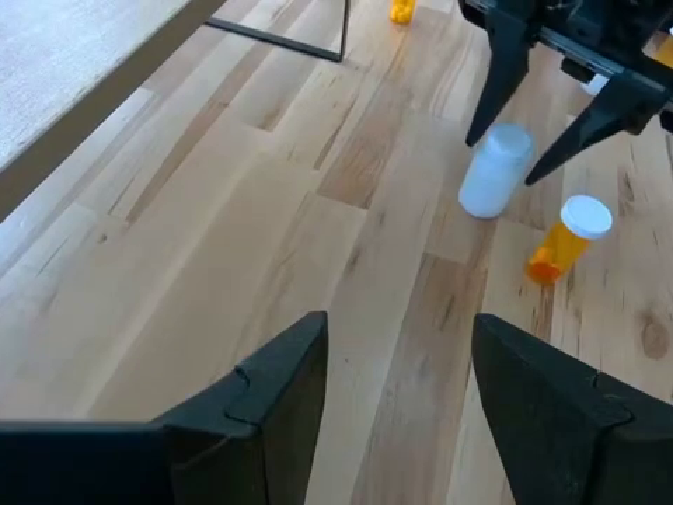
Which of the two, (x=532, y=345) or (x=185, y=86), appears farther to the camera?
(x=185, y=86)

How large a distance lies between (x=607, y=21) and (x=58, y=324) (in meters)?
0.36

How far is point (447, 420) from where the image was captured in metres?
0.23

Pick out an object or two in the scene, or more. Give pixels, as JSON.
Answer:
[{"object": "clear bottle", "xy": [494, 171]}]

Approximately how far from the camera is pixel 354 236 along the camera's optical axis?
0.30 meters

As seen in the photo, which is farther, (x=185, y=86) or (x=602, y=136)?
(x=185, y=86)

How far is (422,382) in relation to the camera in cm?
24.6

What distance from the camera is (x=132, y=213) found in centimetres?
29.8

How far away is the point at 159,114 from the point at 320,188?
0.14m

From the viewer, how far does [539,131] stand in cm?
37.1

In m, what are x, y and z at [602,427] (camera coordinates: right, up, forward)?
(0.035, -0.023, 0.058)

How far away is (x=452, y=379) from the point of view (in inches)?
9.75

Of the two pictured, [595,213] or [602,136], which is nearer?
[595,213]

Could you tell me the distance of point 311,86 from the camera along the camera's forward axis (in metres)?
0.38

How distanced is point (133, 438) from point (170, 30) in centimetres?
16.7

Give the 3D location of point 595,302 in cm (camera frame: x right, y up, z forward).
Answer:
(16.7, -3.2, 28.0)

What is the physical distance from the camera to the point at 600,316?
0.901 ft

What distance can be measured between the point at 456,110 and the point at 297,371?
35.1 cm
